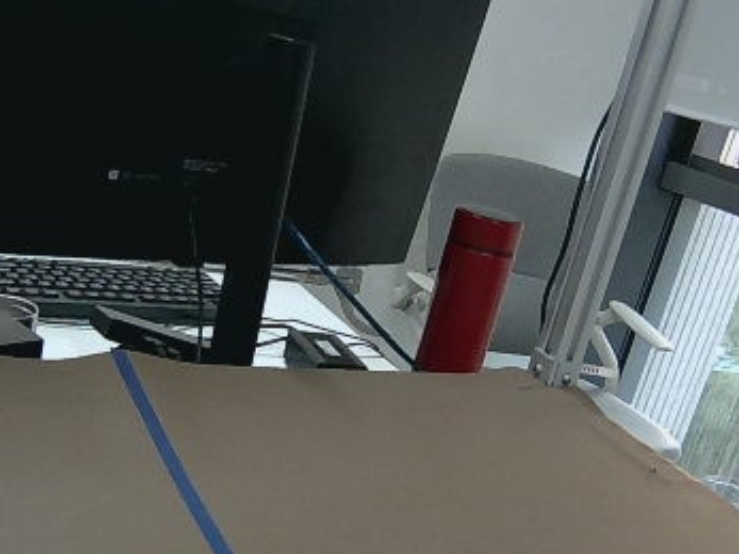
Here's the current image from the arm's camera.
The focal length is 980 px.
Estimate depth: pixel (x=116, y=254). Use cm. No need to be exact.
80 cm
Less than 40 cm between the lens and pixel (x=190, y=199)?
no
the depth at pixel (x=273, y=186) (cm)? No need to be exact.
75 cm
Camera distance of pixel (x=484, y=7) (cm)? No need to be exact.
92 cm
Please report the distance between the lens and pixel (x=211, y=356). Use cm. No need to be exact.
79 cm
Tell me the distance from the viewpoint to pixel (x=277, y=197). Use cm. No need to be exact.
75 cm
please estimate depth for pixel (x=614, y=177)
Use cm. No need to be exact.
79 cm
